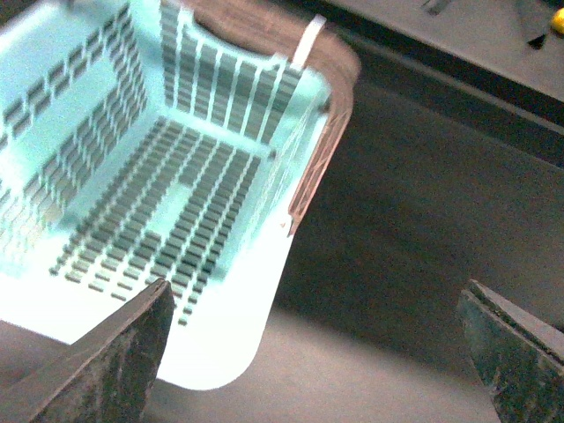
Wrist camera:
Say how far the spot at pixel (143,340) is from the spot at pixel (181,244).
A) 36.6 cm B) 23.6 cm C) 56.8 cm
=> A) 36.6 cm
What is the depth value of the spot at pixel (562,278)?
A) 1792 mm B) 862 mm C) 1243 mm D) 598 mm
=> D) 598 mm
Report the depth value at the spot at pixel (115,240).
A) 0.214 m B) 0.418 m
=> B) 0.418 m
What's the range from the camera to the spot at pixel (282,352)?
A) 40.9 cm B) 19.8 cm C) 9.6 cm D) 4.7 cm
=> A) 40.9 cm
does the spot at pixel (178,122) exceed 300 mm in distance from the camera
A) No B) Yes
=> B) Yes
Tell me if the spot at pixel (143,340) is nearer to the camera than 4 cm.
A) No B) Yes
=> A) No
